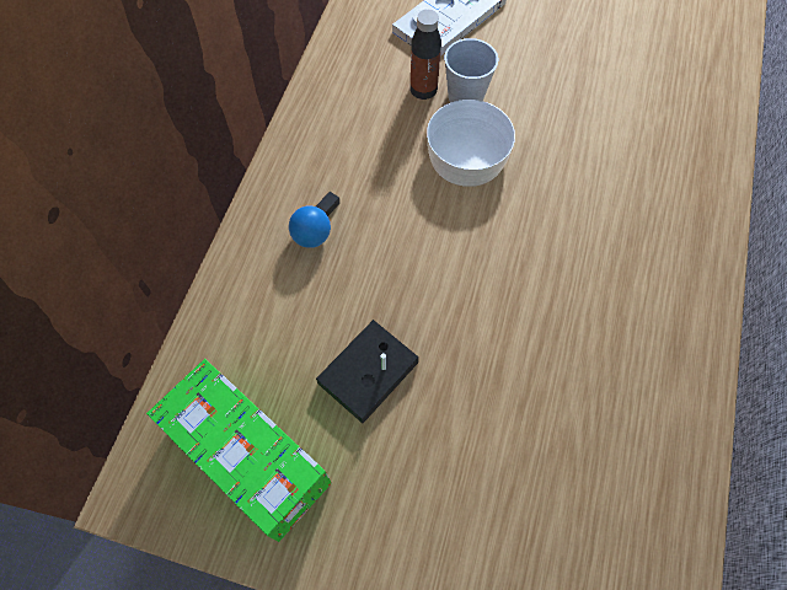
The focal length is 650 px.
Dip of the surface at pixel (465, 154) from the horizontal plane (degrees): 0
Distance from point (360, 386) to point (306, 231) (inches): 8.6
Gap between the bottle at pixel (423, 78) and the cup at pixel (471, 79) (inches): 0.3
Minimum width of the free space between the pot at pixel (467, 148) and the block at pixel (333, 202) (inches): 5.7
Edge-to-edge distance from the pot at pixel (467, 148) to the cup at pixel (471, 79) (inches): 0.6
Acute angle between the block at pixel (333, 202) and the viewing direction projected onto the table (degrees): 36
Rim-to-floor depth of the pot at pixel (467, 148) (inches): 1.9
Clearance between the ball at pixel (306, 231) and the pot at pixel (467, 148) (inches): 6.9
